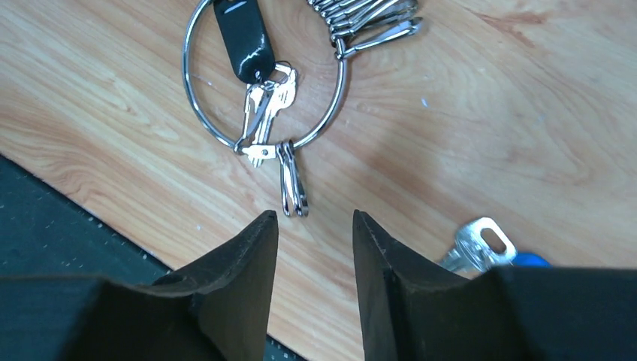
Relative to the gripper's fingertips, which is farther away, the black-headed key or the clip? black-headed key
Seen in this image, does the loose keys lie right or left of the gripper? right
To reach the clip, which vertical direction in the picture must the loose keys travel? up
